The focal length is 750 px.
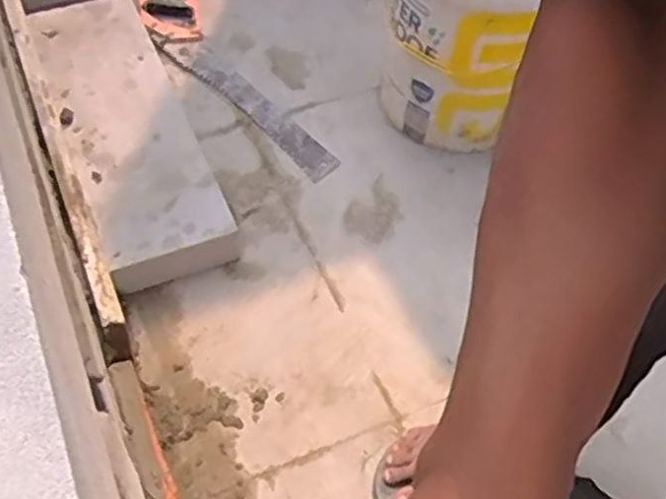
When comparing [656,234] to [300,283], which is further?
[300,283]

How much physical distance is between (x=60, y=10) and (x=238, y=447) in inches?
34.12

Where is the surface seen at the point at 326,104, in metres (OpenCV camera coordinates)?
(-0.012, -0.262, 1.362)

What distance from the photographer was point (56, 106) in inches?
45.66

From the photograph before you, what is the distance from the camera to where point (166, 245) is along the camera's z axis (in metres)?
1.076

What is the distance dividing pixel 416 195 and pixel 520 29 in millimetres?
319

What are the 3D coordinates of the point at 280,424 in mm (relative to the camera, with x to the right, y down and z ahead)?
(-71, 237, 1021)

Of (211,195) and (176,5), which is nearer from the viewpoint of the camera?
(211,195)

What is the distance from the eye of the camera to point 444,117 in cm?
122.6

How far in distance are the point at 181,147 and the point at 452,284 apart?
1.577ft

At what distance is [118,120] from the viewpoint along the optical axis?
4.006ft

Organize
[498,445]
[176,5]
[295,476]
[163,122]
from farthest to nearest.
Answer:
1. [176,5]
2. [163,122]
3. [295,476]
4. [498,445]

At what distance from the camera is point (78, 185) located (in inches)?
41.55

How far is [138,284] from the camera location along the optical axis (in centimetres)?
106.9

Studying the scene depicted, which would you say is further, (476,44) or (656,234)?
(476,44)

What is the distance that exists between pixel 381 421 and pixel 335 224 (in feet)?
1.105

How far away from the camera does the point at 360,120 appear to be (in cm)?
134.5

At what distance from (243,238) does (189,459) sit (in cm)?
34.2

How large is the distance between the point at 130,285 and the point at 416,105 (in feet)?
1.769

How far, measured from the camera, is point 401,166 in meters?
1.288

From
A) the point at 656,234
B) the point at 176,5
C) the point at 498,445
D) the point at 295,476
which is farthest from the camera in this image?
the point at 176,5

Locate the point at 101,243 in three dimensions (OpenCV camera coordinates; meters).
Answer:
(-0.316, -0.008, 1.024)

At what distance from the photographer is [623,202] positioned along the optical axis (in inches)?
10.71
